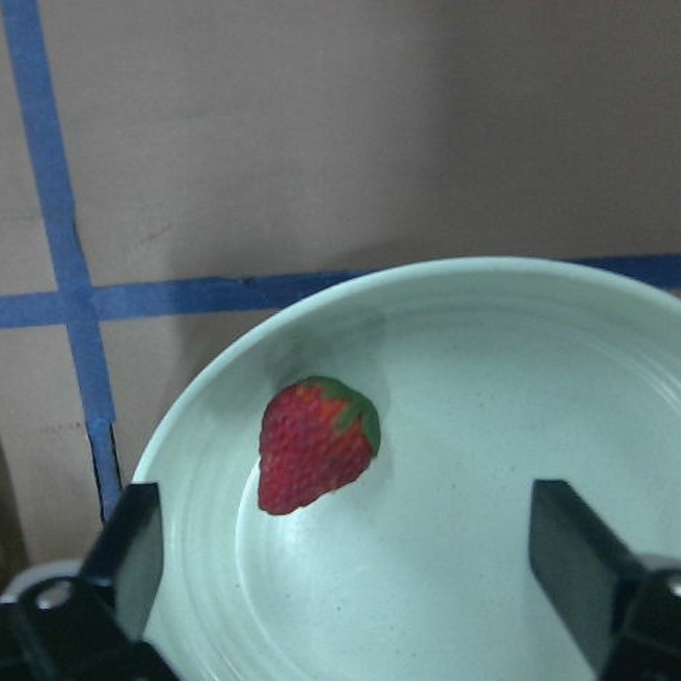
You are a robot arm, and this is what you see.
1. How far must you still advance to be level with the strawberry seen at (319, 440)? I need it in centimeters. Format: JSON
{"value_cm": 2.0}
